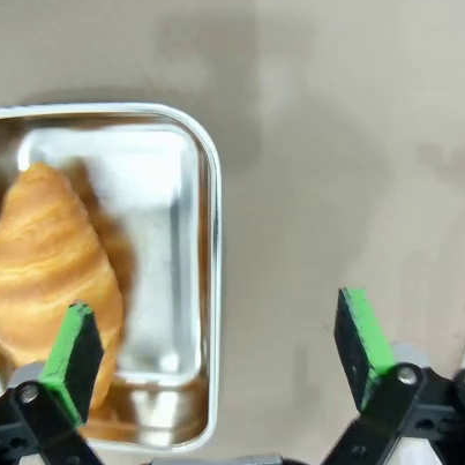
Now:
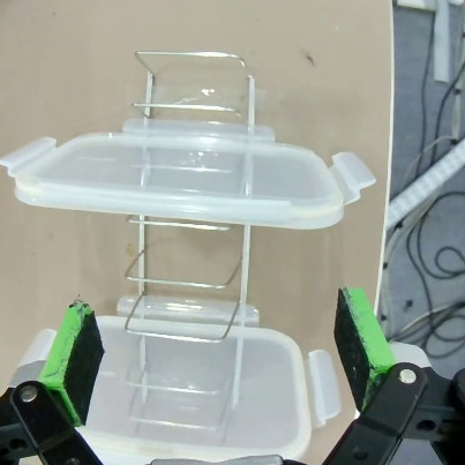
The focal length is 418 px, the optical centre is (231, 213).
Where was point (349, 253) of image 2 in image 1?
out of view
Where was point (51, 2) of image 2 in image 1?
out of view
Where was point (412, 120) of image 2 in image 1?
out of view
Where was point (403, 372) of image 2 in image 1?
on the gripper
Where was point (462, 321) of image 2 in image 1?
out of view
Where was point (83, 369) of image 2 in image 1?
on the gripper
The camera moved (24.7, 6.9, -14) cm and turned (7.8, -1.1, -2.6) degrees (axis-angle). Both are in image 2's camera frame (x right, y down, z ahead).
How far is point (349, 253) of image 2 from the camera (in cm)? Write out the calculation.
Match in image 1: out of view, so can't triangulate
Depth by eye ≈ 36.3 cm
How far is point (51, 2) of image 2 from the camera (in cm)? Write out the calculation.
Match in image 1: out of view, so can't triangulate
Depth by eye ≈ 34.7 cm
